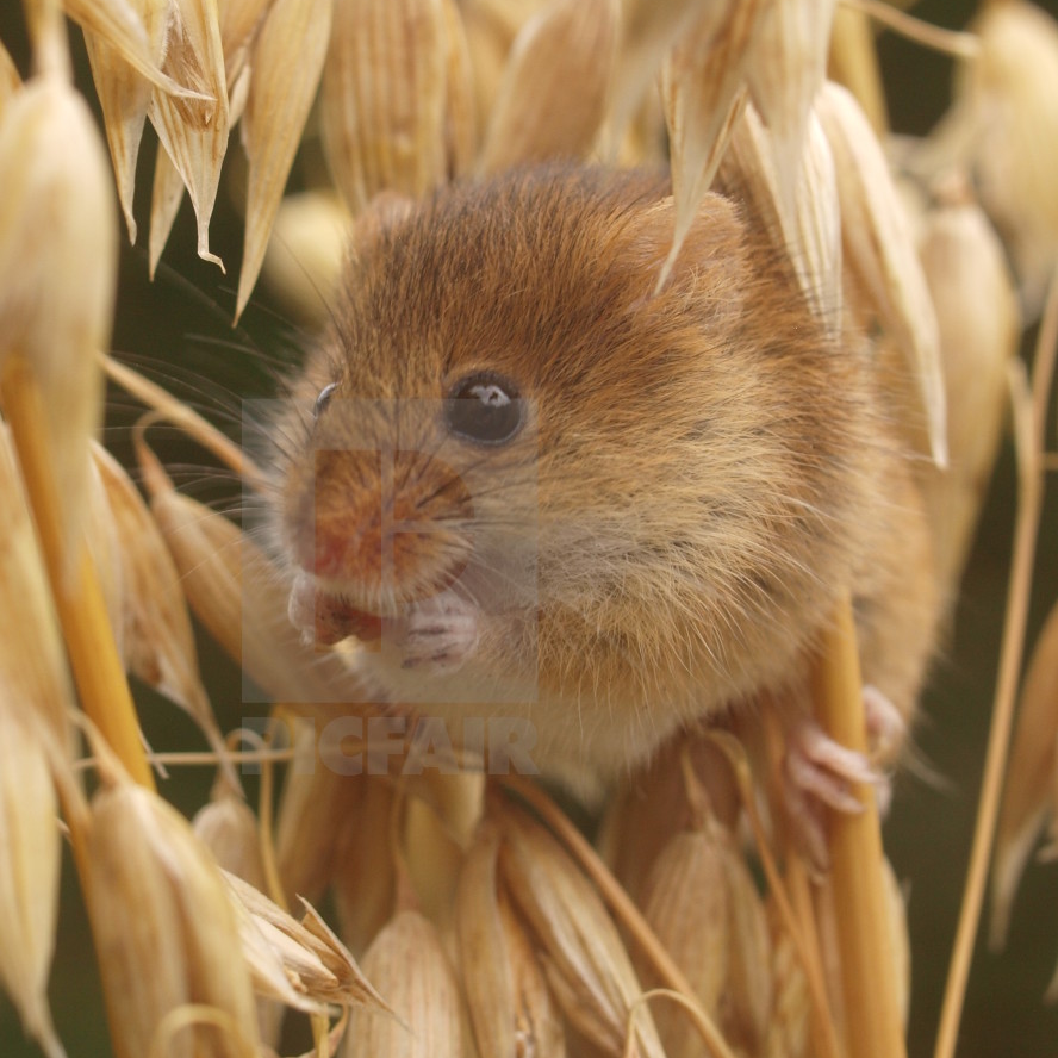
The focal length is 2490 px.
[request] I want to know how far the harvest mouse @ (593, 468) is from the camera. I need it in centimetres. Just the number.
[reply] 14.8
